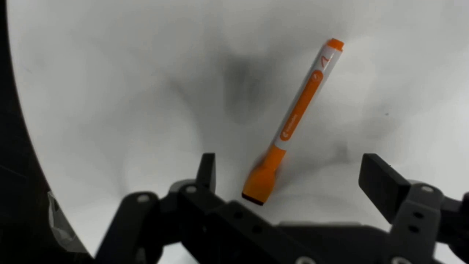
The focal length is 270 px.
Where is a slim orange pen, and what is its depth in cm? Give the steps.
Location: (259, 183)
Opposite edges: (251, 200), (339, 40)
Span in pixels = sqrt((339 - 251)**2 + (200 - 40)**2) = 183 px
Physical span ~ 11.3 cm
Depth = focal length * physical span / span in pixels = 270 * 11.3 / 183 = 16.7 cm
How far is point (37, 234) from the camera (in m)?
1.178
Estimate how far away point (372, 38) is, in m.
0.155
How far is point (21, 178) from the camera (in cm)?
108.0
